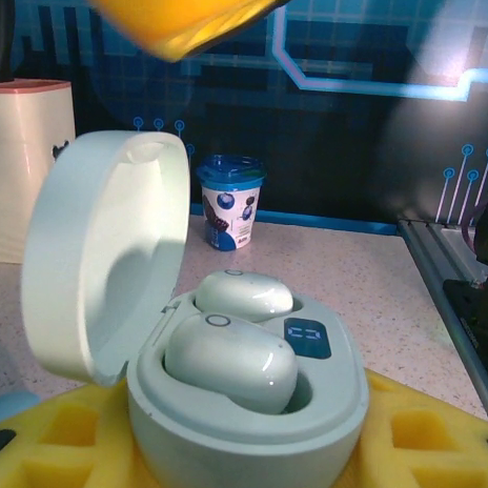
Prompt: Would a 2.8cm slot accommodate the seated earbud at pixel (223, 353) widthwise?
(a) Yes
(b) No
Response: (a) Yes

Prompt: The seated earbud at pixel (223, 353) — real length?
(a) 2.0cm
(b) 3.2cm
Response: (a) 2.0cm

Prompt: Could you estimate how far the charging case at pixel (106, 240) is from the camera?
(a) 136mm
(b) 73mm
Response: (b) 73mm

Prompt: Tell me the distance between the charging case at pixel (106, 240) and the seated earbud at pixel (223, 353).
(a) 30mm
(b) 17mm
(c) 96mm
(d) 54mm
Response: (a) 30mm

